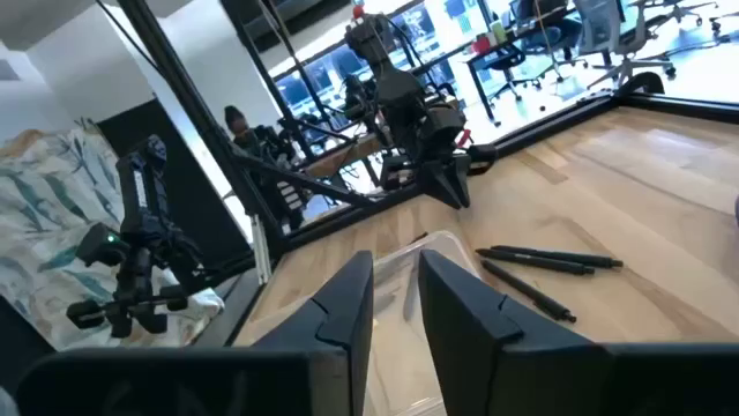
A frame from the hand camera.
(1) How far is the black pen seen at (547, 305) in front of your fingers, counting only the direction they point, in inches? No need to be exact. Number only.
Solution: 7
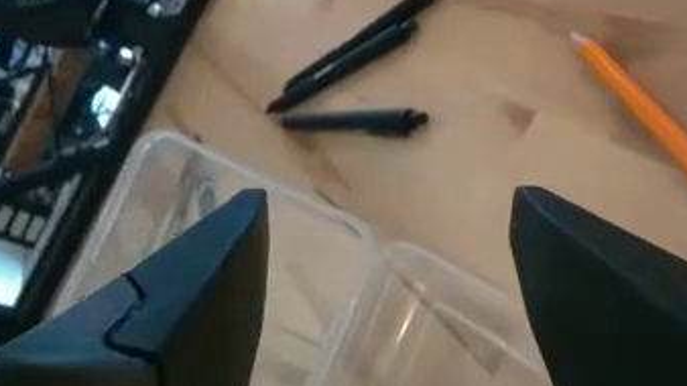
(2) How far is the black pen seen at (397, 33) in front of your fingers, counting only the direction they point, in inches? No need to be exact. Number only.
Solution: 10
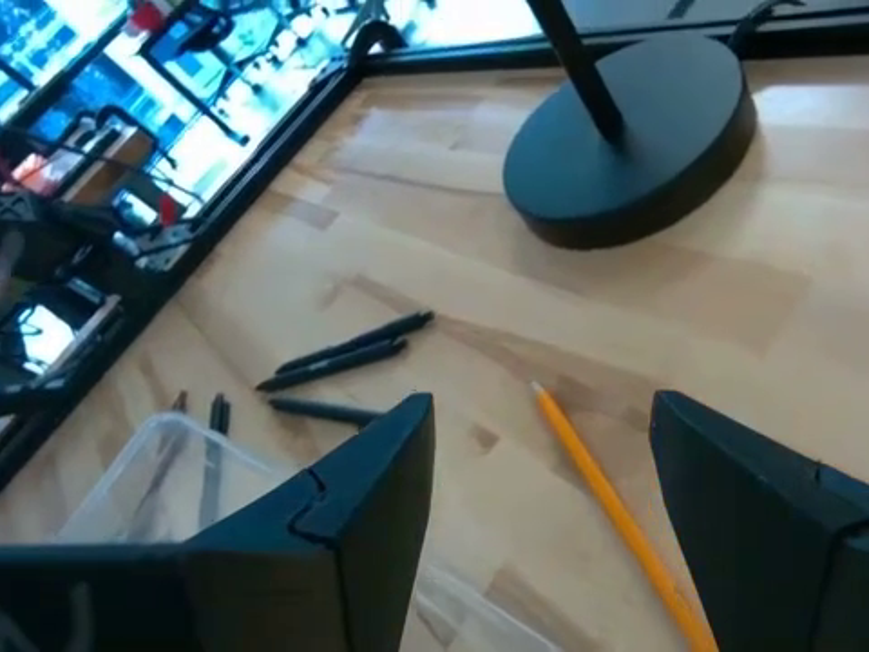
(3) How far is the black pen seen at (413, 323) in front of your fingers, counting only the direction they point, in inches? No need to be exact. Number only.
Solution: 10
